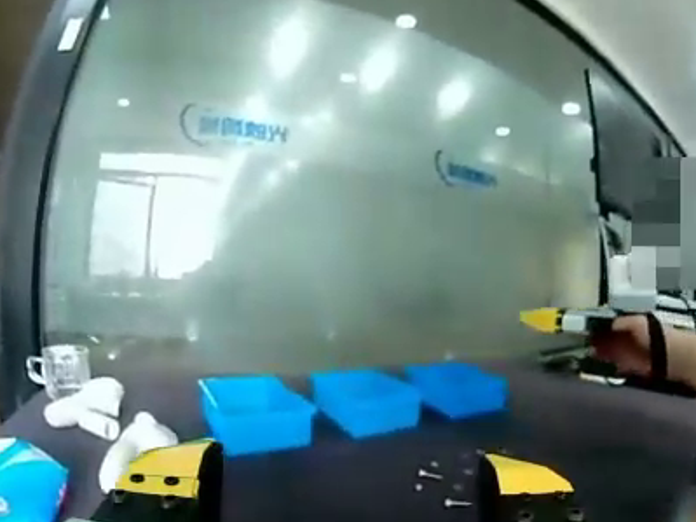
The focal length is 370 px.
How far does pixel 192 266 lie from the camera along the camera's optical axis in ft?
2.294

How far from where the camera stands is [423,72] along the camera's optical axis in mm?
953

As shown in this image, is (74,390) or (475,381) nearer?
(74,390)

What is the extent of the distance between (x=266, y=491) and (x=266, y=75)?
2.634 ft

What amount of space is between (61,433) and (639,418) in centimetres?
85.5

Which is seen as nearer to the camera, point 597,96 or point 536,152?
point 597,96

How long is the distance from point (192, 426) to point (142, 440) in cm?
13.2

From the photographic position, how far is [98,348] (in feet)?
1.991

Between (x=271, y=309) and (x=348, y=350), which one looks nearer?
(x=271, y=309)

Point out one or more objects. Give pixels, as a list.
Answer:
- frosted glass wall (339, 220)
- glass mug (60, 367)

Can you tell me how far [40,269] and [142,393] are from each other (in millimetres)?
336

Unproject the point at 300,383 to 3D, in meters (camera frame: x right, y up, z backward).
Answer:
(-0.095, -0.243, -0.708)

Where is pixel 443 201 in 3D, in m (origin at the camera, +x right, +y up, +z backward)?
(0.257, 0.162, -0.966)

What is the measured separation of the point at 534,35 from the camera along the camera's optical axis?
1.243 metres

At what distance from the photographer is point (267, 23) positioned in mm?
761

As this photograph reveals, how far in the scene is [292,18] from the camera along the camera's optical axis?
788mm

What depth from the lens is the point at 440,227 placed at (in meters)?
0.959

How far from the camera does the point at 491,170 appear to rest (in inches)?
41.41
